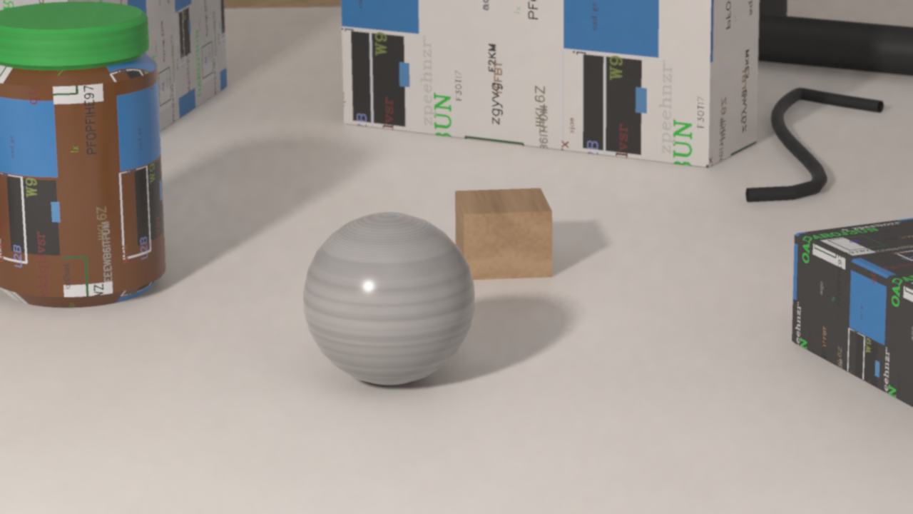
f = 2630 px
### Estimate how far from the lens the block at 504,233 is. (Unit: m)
1.00

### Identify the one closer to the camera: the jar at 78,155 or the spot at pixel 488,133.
jar at 78,155

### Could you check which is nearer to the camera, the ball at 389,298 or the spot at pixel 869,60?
ball at 389,298

